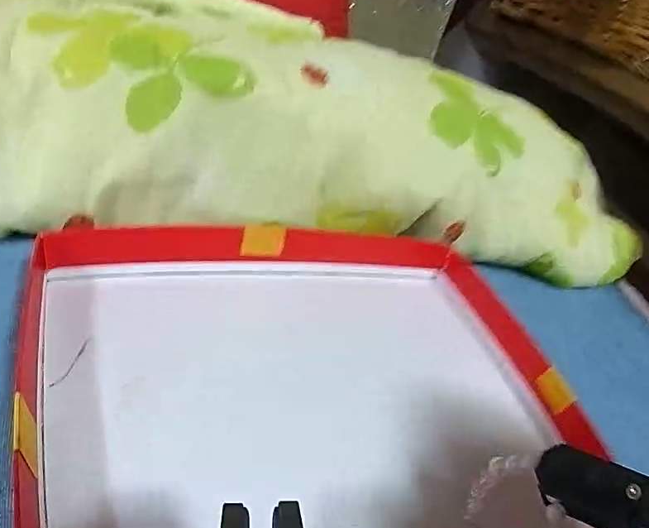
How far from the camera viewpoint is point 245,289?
0.28m

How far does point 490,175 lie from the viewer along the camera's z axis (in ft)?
1.21

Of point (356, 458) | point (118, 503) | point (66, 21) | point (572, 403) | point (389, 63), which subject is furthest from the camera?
point (389, 63)

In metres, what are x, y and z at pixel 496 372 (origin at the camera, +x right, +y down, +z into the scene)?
(0.106, 0.061, 0.291)

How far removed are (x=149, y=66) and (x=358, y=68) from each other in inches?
5.69

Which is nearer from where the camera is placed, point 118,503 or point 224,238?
point 118,503

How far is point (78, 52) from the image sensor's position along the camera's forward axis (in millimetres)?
263

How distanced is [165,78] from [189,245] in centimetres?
10.3

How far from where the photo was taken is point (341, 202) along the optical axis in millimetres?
329

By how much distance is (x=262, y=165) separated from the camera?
0.30m

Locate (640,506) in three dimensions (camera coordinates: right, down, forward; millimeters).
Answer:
(104, 68, 125)

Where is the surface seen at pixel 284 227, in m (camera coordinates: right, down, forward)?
(-0.023, -0.022, 0.297)

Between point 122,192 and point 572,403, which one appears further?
point 122,192

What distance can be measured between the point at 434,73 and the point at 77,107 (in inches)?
10.81

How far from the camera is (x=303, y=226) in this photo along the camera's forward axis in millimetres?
326

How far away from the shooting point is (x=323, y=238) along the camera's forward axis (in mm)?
311

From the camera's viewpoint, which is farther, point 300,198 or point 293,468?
point 300,198

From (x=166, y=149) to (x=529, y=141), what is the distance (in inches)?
11.86

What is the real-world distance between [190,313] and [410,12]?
2.739ft

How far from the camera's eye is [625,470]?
138 millimetres

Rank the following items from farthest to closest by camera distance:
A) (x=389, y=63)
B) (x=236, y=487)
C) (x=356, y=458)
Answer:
(x=389, y=63) → (x=356, y=458) → (x=236, y=487)

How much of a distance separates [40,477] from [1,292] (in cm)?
12.6

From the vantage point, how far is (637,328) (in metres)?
0.47
